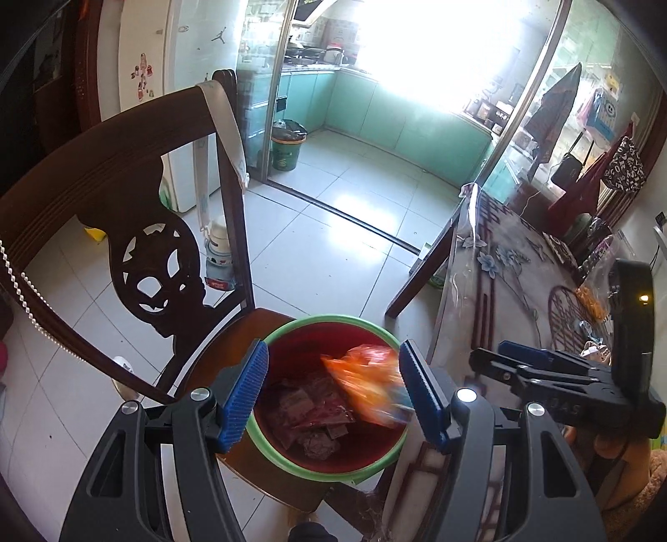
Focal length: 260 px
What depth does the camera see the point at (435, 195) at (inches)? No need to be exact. 84
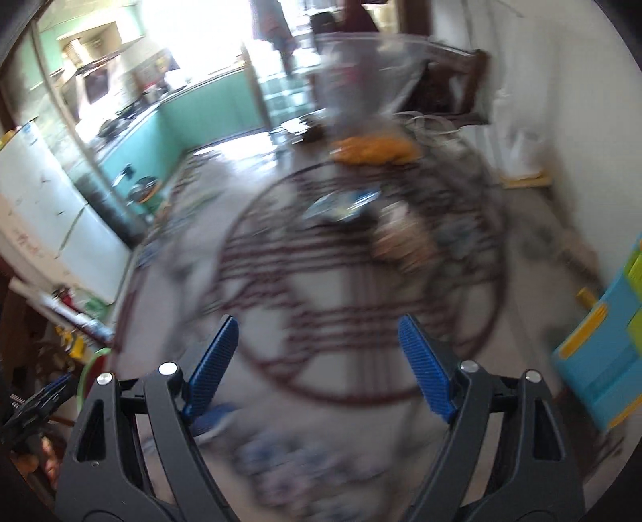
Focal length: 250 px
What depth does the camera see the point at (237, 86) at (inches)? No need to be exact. 78
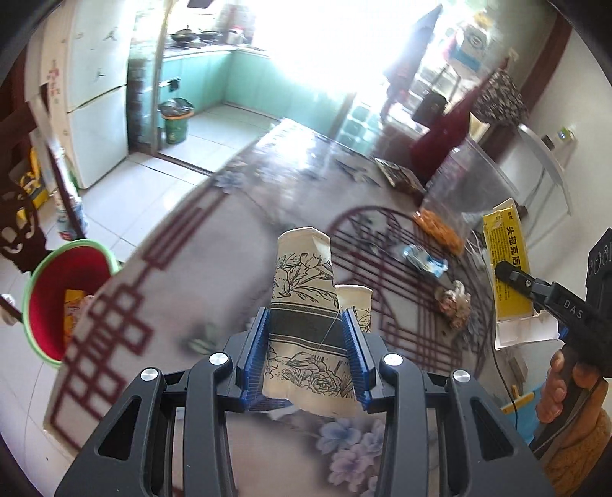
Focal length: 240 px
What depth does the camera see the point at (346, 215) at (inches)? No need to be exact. 18
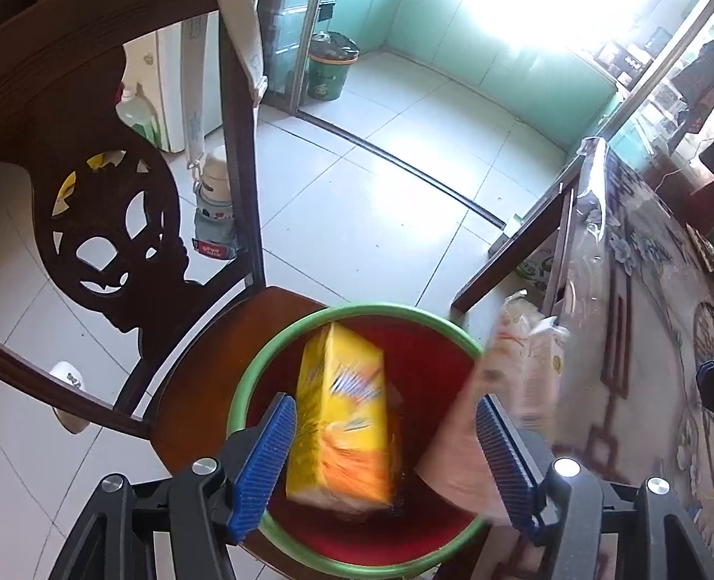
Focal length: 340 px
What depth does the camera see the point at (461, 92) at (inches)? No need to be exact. 84
